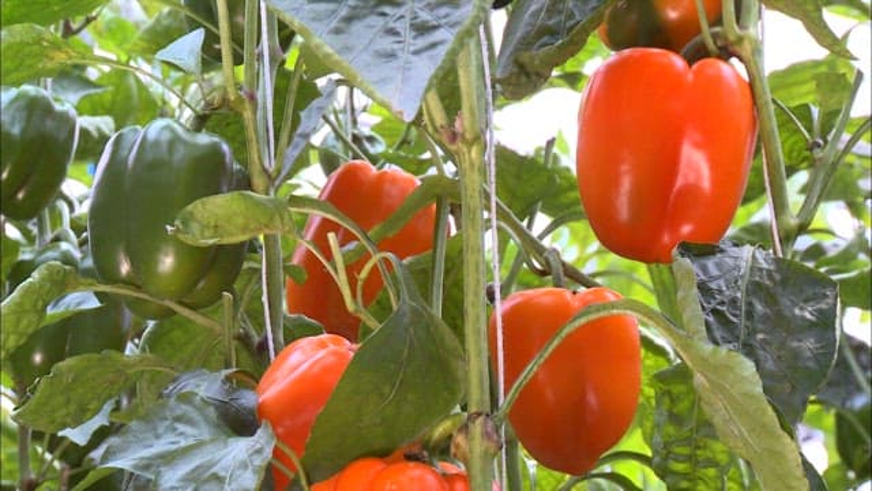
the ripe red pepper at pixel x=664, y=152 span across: 8.0 cm
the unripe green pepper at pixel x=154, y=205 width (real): 7.4 cm
